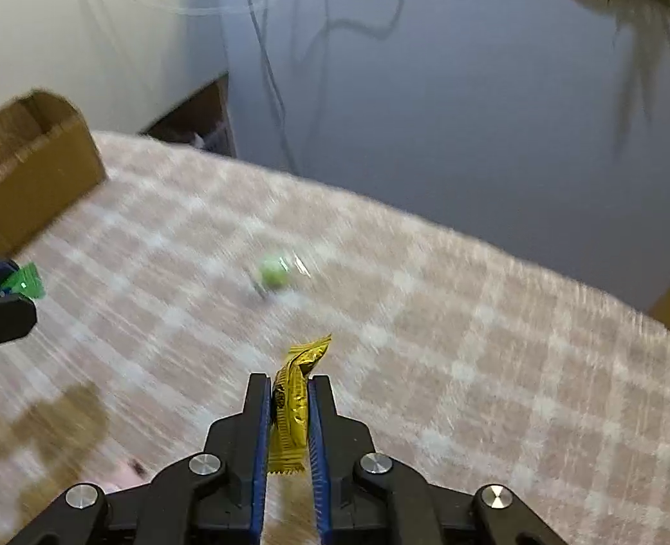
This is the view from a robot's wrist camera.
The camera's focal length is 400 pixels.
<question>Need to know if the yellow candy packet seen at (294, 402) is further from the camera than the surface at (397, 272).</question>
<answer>no</answer>
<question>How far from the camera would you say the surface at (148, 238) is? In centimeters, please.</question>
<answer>about 23.5cm</answer>
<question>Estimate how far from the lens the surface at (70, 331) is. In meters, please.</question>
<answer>about 0.190m</answer>
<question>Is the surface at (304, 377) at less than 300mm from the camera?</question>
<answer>yes</answer>
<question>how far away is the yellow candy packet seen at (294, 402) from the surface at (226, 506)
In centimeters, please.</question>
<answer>about 4.9cm</answer>
